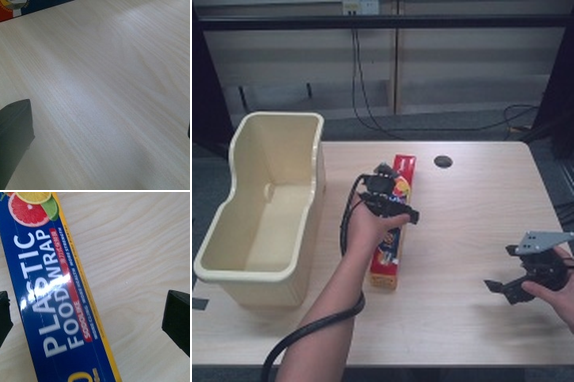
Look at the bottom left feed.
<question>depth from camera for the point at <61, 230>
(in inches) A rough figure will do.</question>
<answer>roughly 5in</answer>
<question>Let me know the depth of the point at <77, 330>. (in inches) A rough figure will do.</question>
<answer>roughly 4in</answer>
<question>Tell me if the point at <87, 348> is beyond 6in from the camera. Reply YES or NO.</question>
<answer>NO</answer>
